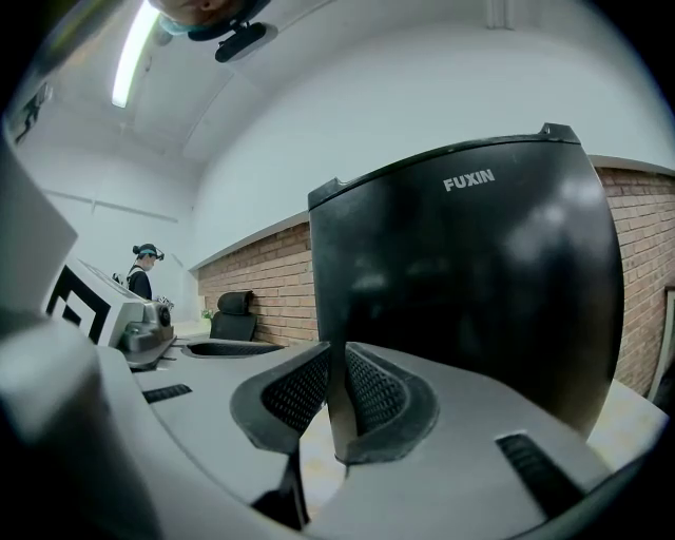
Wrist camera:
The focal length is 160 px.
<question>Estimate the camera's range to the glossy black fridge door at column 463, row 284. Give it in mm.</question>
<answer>about 126 mm</answer>
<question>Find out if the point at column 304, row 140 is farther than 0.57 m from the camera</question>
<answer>yes</answer>
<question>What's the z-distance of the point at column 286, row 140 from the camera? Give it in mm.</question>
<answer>about 833 mm</answer>
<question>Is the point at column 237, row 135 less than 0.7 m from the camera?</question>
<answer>no</answer>
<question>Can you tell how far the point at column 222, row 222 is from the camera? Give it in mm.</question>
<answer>about 1169 mm</answer>
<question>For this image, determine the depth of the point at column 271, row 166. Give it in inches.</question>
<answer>about 34.4 in</answer>
